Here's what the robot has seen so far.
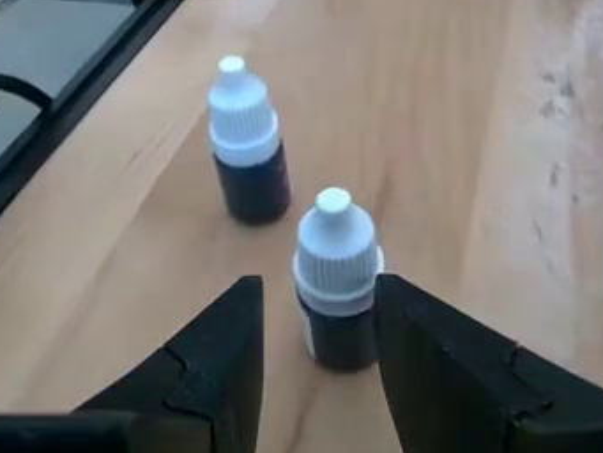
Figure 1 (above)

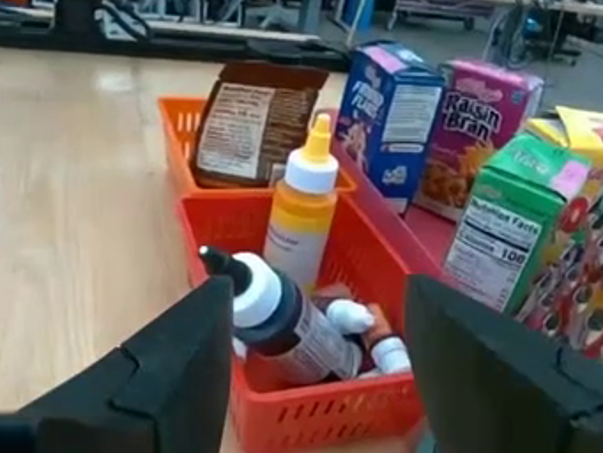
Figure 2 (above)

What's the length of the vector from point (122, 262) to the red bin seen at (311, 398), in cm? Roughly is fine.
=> Approx. 18 cm
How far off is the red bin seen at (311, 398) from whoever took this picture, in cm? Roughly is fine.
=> Approx. 23 cm
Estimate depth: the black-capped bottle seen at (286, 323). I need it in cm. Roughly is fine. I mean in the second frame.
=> Approx. 24 cm
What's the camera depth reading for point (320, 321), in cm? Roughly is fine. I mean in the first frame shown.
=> Approx. 12 cm
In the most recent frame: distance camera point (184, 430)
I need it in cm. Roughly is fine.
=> Approx. 7 cm
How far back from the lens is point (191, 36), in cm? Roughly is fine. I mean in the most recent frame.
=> Approx. 75 cm
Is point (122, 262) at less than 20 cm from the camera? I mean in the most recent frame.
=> No
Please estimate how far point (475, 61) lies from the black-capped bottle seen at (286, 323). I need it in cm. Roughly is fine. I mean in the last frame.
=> Approx. 29 cm
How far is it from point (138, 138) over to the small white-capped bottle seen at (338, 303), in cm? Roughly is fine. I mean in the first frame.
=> Approx. 11 cm
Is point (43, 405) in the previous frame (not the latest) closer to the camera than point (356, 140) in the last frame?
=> Yes
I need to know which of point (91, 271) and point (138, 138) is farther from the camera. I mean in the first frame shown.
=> Point (138, 138)
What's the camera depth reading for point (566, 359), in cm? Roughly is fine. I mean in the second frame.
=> Approx. 7 cm
